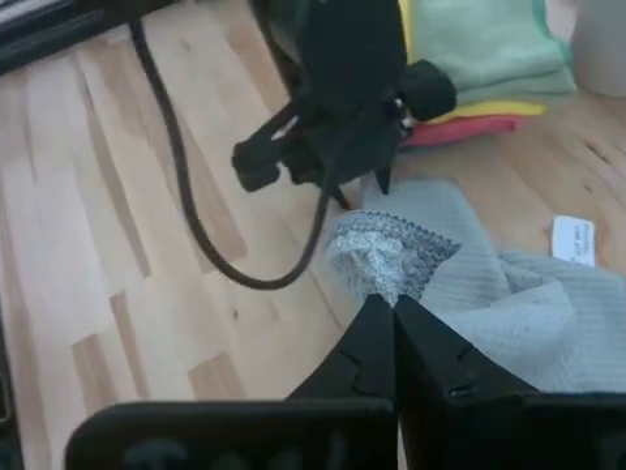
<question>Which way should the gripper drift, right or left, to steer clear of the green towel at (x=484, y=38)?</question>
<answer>left</answer>
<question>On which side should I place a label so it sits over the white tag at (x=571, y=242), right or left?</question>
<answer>right</answer>
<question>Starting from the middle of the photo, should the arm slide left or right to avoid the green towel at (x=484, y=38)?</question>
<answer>left</answer>
